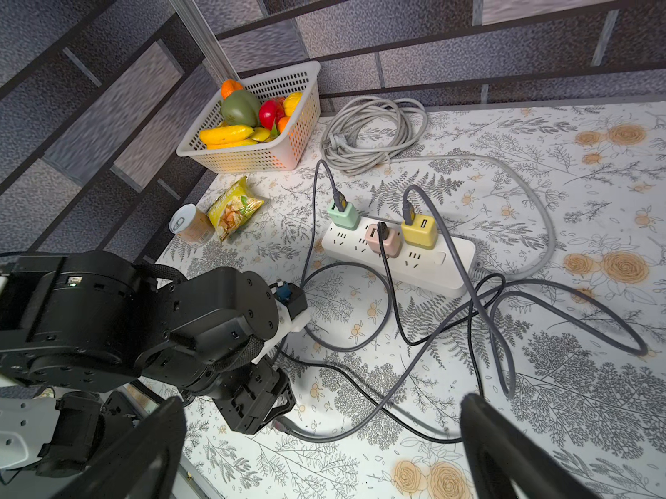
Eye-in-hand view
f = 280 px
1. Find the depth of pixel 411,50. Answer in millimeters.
~554 millimeters
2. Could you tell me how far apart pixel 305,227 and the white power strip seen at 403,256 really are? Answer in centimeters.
~21.8 centimeters
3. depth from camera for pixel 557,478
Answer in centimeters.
~6.4 centimeters
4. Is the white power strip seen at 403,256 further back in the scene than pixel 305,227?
no
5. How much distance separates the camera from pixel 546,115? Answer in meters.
~0.480 meters
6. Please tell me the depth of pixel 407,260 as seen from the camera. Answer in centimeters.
~40.9 centimeters
